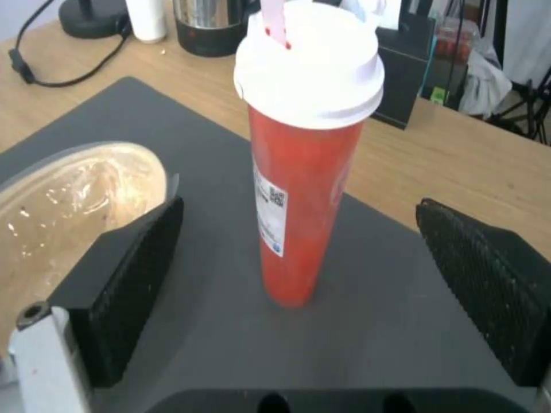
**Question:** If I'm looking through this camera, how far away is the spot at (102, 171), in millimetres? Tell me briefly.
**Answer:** 281 mm.

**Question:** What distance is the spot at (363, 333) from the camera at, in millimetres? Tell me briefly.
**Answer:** About 267 mm.

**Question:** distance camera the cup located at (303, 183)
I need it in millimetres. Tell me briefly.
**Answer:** Around 172 mm.

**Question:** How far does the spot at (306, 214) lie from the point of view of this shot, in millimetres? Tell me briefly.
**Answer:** The camera is 190 mm from the spot at (306, 214).

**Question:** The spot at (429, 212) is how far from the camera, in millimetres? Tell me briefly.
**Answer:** Maybe 112 mm.

